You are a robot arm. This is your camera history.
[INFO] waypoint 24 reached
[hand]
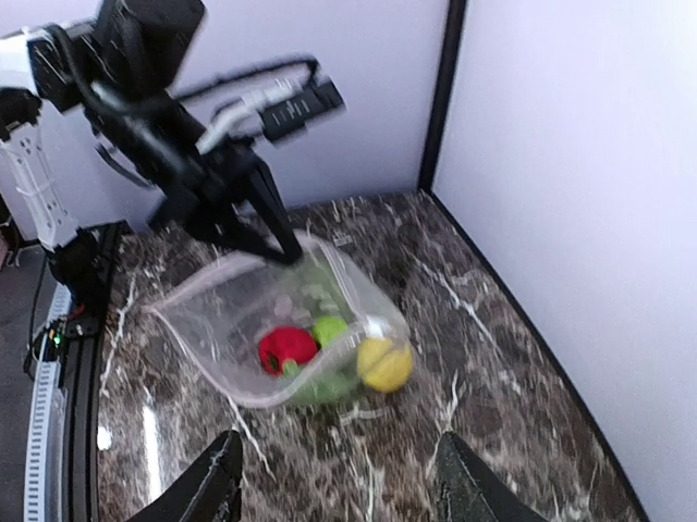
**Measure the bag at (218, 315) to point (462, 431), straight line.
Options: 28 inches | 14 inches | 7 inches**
14 inches

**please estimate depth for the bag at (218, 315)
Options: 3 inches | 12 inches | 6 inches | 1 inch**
12 inches

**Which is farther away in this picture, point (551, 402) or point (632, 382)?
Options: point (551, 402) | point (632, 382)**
point (551, 402)

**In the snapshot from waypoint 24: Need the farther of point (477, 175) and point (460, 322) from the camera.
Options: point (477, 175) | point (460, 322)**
point (477, 175)

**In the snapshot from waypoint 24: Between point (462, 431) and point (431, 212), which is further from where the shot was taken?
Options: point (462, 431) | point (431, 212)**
point (431, 212)

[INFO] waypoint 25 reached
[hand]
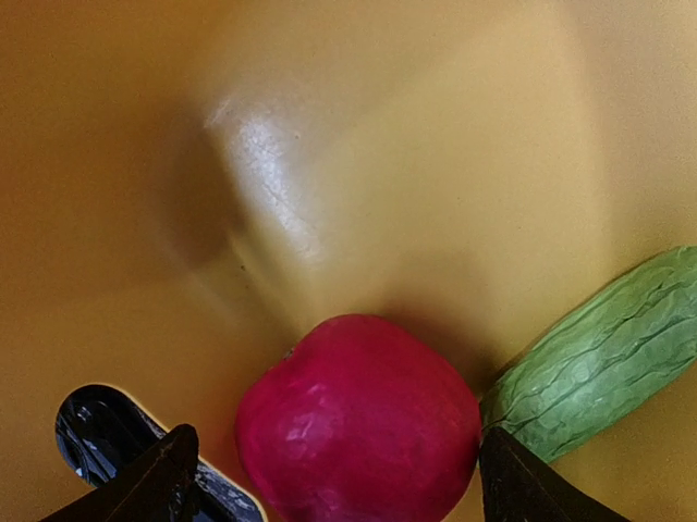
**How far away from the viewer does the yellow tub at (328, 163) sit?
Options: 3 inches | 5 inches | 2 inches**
5 inches

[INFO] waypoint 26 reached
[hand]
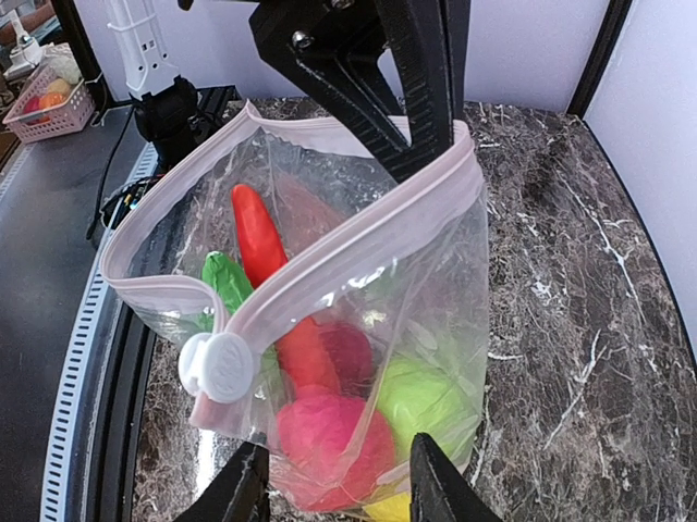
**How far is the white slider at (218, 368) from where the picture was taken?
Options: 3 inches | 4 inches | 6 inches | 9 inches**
3 inches

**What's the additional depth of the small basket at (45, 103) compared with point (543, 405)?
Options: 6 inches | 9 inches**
9 inches

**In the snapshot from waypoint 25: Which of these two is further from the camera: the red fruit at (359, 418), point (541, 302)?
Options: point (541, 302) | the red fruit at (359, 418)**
point (541, 302)

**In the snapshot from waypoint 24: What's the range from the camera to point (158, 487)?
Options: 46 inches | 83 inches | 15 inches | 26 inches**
15 inches

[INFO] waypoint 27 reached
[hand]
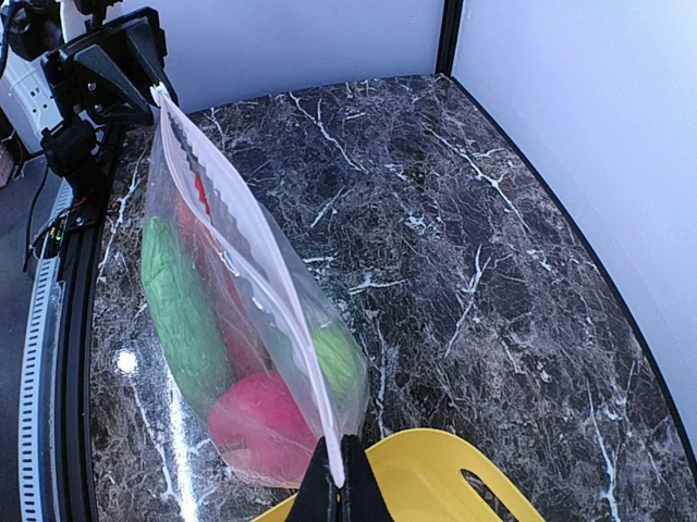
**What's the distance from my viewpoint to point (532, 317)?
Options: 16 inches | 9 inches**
16 inches

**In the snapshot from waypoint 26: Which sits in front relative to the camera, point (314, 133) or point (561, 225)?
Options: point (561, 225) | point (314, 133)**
point (314, 133)

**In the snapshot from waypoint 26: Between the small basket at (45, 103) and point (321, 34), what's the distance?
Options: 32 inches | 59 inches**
32 inches

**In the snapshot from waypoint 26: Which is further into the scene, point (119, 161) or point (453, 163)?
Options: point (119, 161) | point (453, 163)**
point (119, 161)

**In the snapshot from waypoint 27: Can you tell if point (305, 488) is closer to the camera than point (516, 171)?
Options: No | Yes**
Yes

